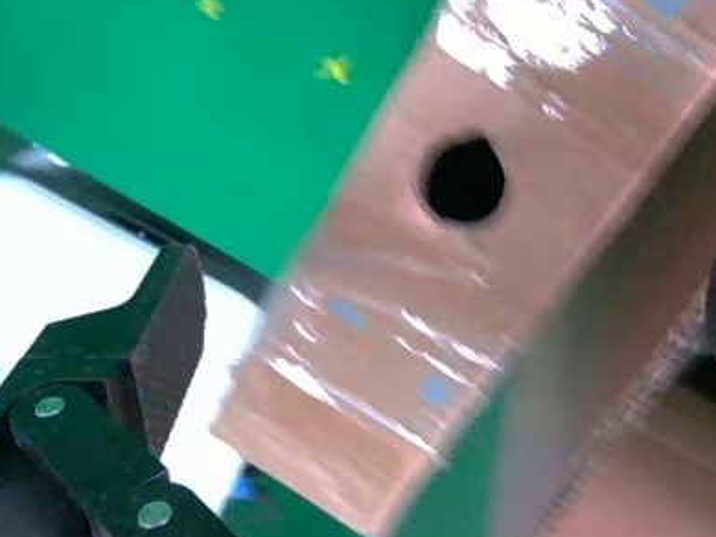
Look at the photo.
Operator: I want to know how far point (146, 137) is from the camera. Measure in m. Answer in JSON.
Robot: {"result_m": 0.445}
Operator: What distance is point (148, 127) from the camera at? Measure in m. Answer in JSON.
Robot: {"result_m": 0.442}
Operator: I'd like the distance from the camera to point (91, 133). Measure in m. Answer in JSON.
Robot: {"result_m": 0.452}
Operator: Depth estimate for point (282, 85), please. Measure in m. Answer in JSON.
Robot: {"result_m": 0.411}
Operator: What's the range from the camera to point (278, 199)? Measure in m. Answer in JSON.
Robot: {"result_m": 0.443}
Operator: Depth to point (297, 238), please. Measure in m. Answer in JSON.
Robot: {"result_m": 0.452}
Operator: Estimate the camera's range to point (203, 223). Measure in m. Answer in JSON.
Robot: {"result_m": 0.463}
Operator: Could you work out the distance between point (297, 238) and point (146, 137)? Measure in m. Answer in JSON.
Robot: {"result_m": 0.099}
